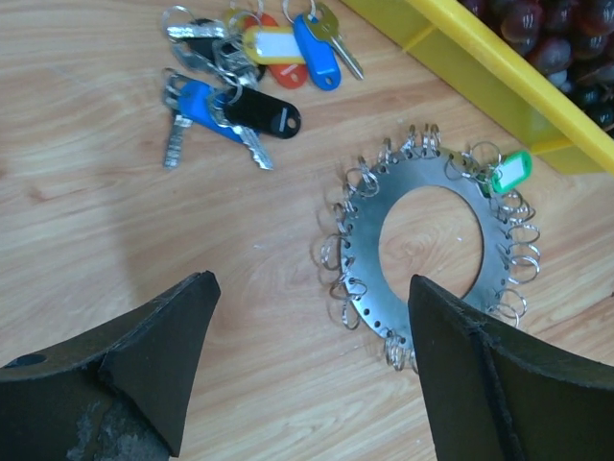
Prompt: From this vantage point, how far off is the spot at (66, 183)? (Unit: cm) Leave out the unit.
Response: 21.3

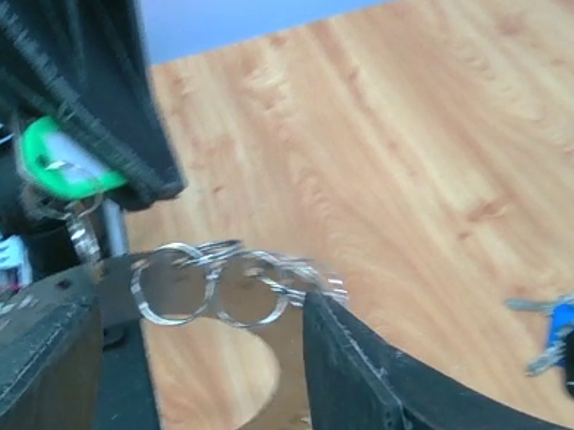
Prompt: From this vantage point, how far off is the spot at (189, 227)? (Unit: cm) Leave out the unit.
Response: 53.2

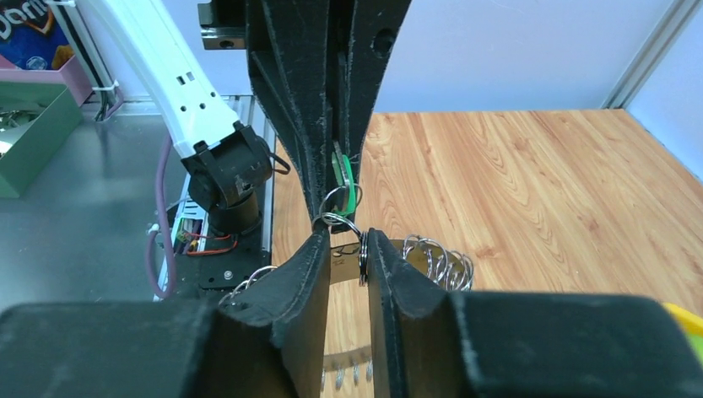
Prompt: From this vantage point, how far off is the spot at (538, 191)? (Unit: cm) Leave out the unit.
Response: 57.0

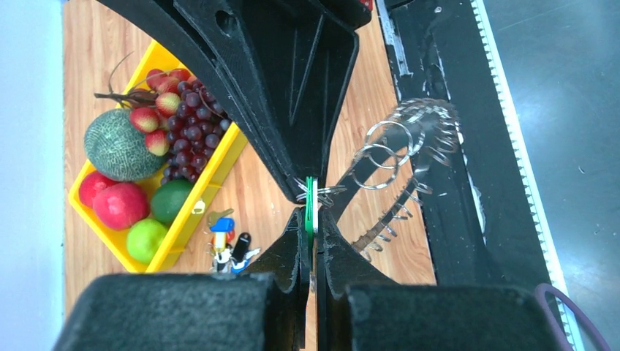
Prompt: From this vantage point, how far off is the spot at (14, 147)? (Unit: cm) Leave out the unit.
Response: 62.8

